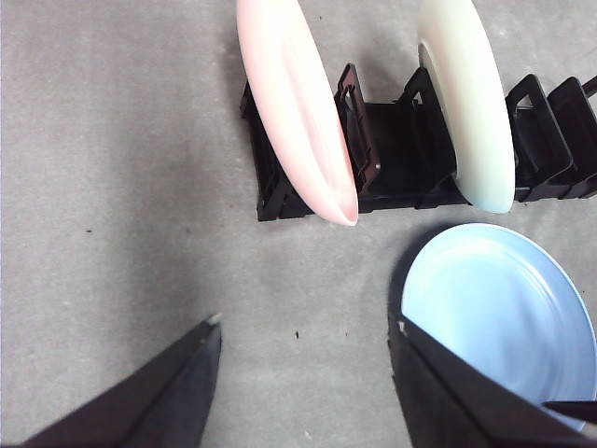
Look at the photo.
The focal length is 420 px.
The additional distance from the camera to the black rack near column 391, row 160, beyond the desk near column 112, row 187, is 7.7 centimeters.
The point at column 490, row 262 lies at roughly 42.4 centimeters from the camera.
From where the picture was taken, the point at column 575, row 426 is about 38.2 centimeters away.
